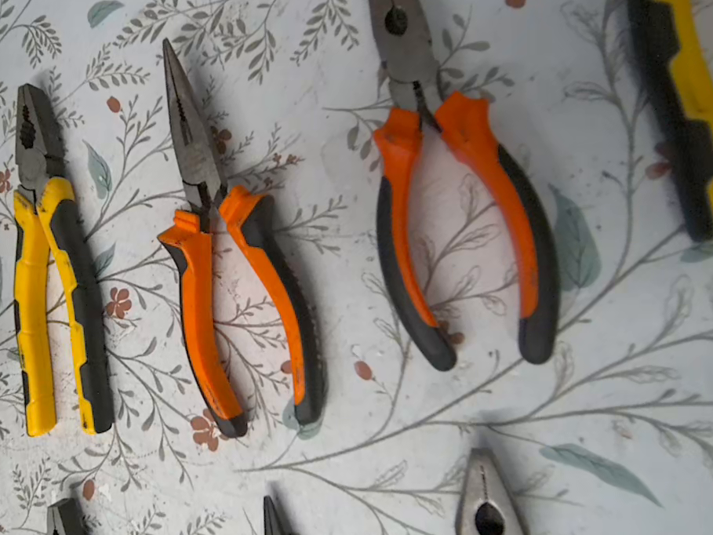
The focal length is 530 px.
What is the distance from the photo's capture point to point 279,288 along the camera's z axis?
8.48 inches

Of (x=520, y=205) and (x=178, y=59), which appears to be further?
(x=178, y=59)

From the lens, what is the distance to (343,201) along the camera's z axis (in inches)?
9.07

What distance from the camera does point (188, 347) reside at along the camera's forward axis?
22.2 cm

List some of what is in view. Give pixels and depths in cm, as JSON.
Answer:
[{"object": "counter", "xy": [695, 400], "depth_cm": 20.6}, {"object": "yellow pliers", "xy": [34, 285], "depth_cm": 24.7}]

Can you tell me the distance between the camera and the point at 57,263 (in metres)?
0.237

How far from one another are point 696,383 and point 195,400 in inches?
7.22

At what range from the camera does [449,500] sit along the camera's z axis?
21.7cm

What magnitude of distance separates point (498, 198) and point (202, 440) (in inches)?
6.14

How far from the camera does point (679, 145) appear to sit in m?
0.200

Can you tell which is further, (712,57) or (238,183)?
(238,183)

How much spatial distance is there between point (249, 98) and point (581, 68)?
126 millimetres

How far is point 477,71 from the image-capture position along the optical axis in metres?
0.223

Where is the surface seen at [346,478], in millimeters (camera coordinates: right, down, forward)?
(-6, 82, 224)

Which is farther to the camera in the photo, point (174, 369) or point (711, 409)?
point (174, 369)

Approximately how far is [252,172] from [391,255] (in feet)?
0.248

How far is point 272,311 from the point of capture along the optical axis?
0.770ft

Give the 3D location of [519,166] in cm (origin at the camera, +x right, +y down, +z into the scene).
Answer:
(5.5, -3.4, 21.9)
